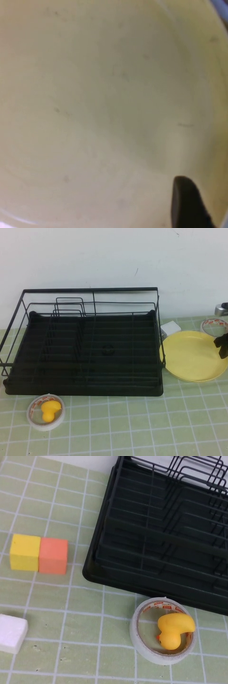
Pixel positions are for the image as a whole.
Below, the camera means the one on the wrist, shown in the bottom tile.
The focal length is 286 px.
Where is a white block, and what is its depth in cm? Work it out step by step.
Location: (9, 633)
Opposite edges: (6, 652), (13, 616)
Size in the image = sqrt((13 - 6)**2 + (652 - 616)**2) = 37 px
Actual size ~ 4.2 cm
Distance from the camera = focal length * actual size / size in the image = 286 * 4.2 / 37 = 32.5 cm
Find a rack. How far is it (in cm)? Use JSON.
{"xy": [197, 547], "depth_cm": 35.5}
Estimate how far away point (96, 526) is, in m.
0.506
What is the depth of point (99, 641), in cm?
38.9
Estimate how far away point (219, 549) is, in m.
0.361
